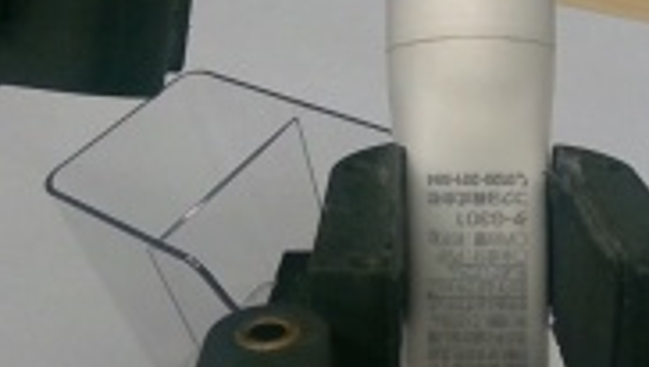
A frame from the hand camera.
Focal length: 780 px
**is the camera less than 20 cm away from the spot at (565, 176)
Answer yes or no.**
Yes.

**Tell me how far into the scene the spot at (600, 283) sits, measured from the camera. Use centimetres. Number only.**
7.1

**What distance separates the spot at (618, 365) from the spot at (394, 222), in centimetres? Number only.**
2.5

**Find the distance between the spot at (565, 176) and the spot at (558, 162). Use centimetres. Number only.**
0.4

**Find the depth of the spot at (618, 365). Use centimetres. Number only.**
6.9

